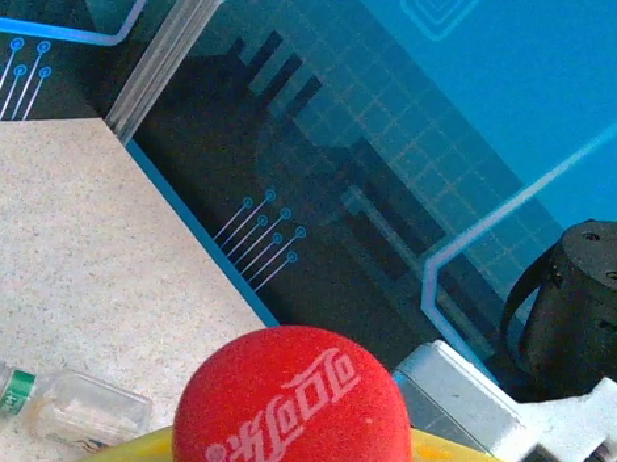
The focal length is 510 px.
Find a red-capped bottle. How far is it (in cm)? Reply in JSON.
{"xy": [292, 425], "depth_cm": 6.2}
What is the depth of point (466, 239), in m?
0.658
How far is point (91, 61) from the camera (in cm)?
71.6
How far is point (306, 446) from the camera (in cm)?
6.0
